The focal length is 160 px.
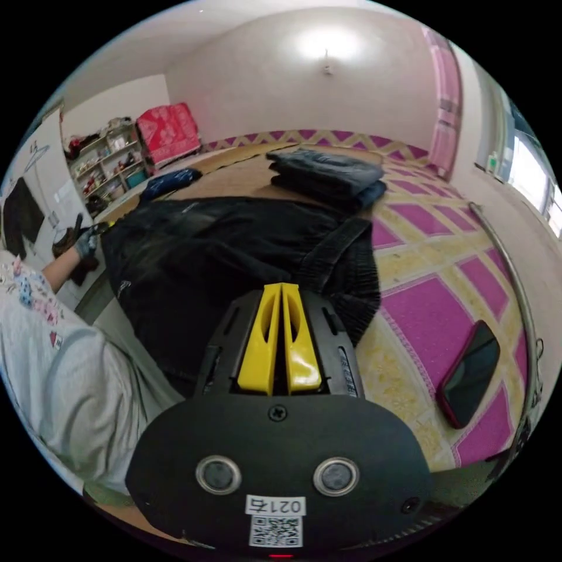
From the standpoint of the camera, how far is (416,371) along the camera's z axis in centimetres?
17.1

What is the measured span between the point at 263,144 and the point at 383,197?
2.08 meters

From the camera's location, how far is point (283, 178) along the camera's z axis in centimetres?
54.5

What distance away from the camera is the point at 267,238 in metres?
0.34

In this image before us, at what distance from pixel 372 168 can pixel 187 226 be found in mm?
656

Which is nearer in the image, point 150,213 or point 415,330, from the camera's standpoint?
point 415,330

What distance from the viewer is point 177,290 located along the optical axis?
0.886ft

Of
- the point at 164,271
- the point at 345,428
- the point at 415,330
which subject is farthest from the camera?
the point at 164,271

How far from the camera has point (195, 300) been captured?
255mm

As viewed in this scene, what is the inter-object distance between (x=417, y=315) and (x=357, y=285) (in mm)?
125

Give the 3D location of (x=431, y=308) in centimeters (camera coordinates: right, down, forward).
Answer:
(26.7, 4.1, 22.5)

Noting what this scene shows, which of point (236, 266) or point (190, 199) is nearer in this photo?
point (236, 266)

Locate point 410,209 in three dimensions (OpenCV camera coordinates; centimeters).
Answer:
(45.0, -26.8, 44.3)

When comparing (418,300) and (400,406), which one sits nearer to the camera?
(400,406)

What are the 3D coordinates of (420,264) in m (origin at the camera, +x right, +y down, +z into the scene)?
(0.303, -0.048, 0.289)

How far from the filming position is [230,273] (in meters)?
0.26

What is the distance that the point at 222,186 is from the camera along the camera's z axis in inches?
25.99

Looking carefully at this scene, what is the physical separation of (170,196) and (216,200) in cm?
45.2

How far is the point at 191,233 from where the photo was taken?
15.80 inches

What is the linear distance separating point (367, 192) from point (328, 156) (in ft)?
0.94

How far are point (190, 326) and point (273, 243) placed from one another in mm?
220

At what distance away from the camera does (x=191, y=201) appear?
587 mm

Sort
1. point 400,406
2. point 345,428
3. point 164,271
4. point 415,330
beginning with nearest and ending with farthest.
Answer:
1. point 345,428
2. point 400,406
3. point 415,330
4. point 164,271
